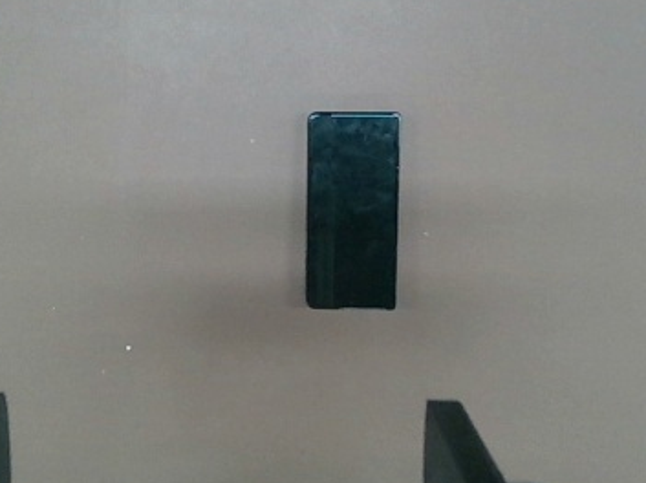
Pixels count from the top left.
Width of the phone at pixel 354,209 please. 71 mm.
wondering how long the phone at pixel 354,209 is 154 mm.
distance camera the phone at pixel 354,209 549 mm.
